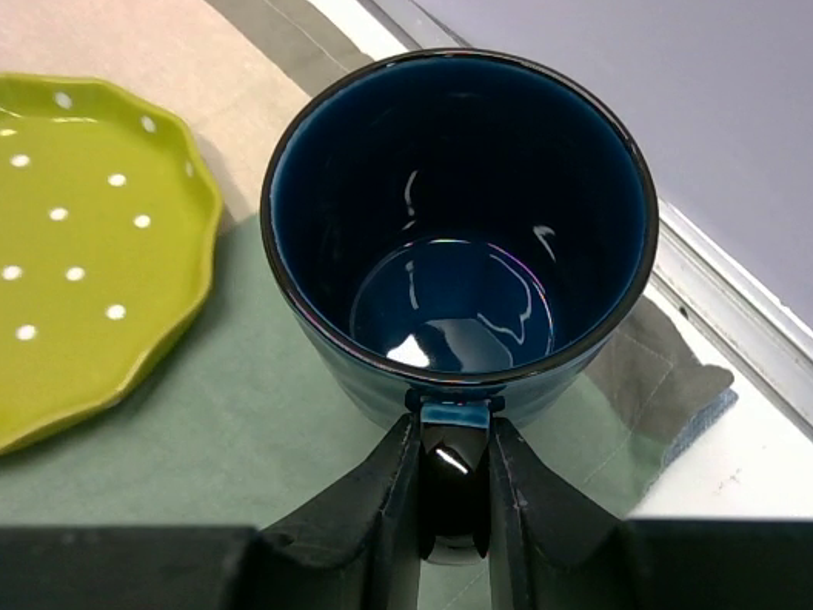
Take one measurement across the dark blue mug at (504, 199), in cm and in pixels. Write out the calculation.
Physical span ≈ 8.6 cm
Opposite edges: (308, 336), (620, 120)
Span in the image = √((620 − 308)² + (336 − 120)²) = 379 px
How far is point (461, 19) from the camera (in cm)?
36.0
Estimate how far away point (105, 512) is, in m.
0.219
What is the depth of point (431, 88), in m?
0.152
